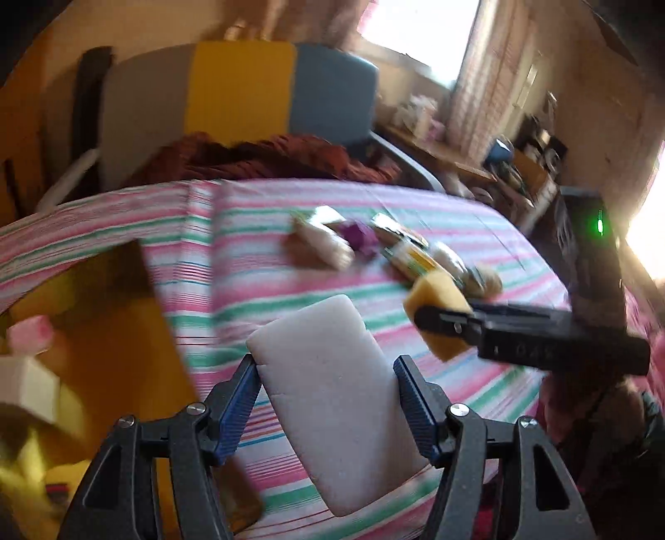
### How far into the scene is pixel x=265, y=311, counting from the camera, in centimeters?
25.3 cm

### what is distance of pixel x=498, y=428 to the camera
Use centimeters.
6.3 cm

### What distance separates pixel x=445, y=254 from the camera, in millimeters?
361 mm

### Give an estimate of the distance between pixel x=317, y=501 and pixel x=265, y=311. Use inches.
7.2 in

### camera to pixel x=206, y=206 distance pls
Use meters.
0.369 m

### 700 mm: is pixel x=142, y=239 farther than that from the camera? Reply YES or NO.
NO

